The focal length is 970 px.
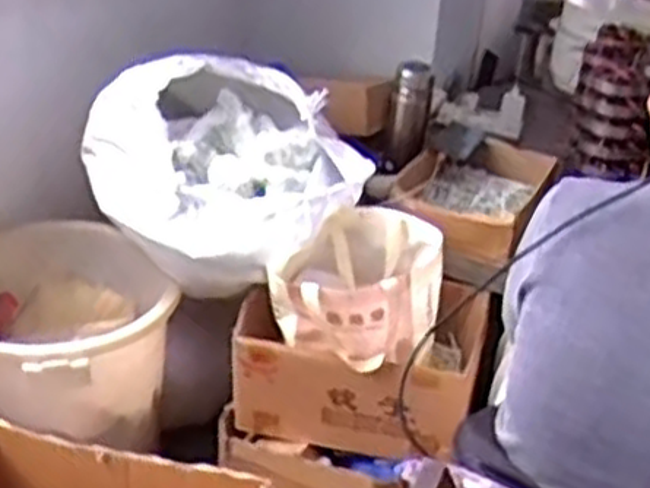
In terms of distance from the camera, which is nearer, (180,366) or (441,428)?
(441,428)

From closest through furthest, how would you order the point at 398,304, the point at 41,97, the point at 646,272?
the point at 646,272, the point at 398,304, the point at 41,97

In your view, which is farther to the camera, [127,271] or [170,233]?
[127,271]

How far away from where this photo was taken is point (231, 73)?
1556mm

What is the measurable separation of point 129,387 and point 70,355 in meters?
0.140

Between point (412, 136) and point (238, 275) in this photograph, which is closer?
point (238, 275)

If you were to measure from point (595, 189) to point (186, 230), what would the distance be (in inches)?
25.82

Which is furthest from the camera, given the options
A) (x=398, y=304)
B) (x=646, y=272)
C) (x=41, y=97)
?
(x=41, y=97)

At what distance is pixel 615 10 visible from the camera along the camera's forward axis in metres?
2.083

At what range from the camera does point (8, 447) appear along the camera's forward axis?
3.960 feet

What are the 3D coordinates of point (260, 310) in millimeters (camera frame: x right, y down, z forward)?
(-98, 102, 1493)

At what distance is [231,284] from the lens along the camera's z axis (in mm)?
1509

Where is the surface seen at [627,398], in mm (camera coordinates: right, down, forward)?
(309, 157, 981)

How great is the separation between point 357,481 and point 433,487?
50.4 centimetres

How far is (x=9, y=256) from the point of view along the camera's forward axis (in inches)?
66.94

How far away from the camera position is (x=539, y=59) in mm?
2298

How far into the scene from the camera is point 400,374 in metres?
1.392

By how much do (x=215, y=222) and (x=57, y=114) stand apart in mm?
472

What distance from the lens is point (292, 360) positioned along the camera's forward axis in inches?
56.54

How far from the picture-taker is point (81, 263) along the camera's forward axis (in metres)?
1.738

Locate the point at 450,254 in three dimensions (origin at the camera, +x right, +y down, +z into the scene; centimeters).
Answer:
(19.9, 1.8, 153.6)

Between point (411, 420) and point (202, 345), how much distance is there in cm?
59.5

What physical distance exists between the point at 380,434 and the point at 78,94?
2.693 feet
